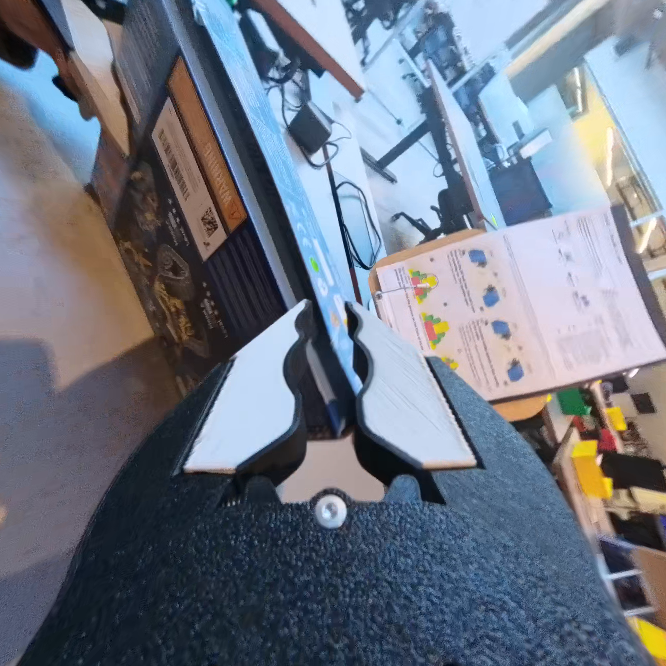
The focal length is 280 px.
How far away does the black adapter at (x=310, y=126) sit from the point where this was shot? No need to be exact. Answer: About 23in from the camera.
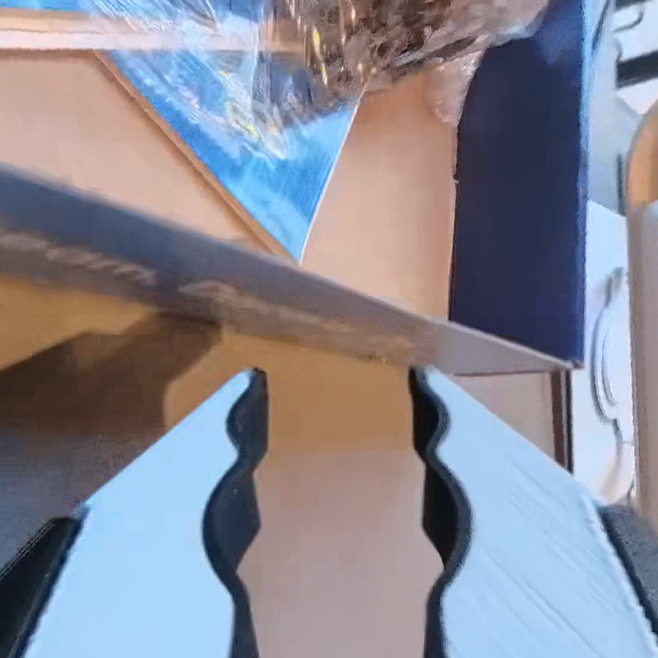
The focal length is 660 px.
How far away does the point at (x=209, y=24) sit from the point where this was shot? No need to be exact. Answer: About 7in from the camera.
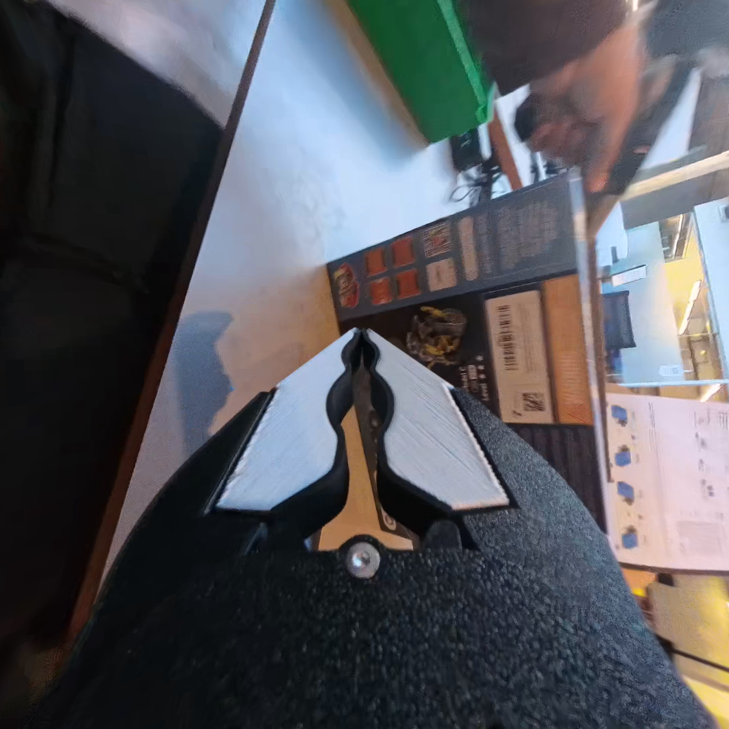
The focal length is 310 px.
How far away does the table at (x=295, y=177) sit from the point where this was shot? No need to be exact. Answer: About 12in from the camera.
